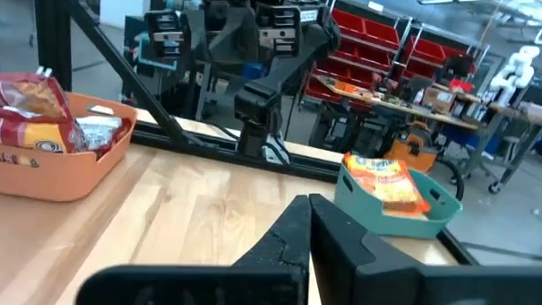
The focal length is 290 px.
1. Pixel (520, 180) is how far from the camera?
3.894 m.
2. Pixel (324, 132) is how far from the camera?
2.861 m.
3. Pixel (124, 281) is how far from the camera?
0.035 m.
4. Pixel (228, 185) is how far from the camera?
0.508 m.
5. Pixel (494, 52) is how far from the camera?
4.421 m.
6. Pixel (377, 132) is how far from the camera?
2.881 m.
